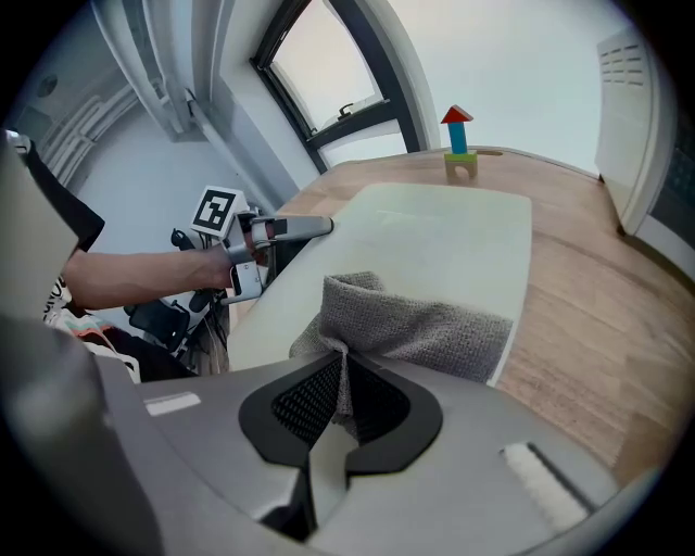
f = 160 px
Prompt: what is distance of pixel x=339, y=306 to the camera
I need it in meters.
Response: Pixel x=339, y=306 sits about 0.11 m away.

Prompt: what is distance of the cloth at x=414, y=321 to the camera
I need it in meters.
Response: The cloth at x=414, y=321 sits about 0.10 m away.

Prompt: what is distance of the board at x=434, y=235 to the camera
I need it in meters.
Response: The board at x=434, y=235 sits about 0.13 m away.

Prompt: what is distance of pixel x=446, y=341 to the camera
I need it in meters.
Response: Pixel x=446, y=341 sits about 0.09 m away.

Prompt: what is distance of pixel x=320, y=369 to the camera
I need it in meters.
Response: Pixel x=320, y=369 sits about 0.08 m away.

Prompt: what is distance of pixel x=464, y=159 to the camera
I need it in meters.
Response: Pixel x=464, y=159 sits about 0.24 m away.

